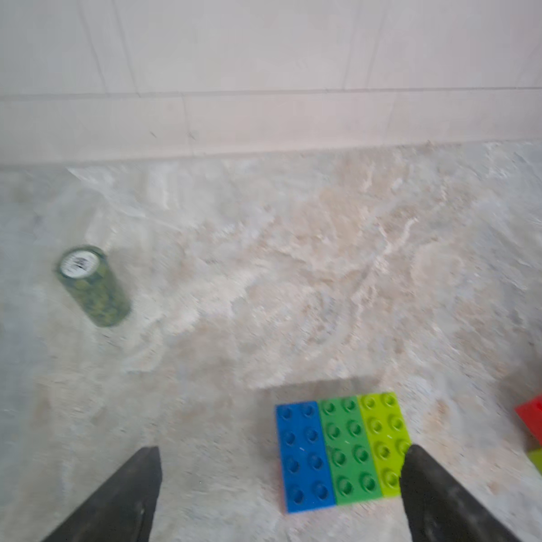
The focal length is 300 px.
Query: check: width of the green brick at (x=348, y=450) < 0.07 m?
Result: Yes
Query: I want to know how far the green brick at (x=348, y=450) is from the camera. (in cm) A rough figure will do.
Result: 21 cm
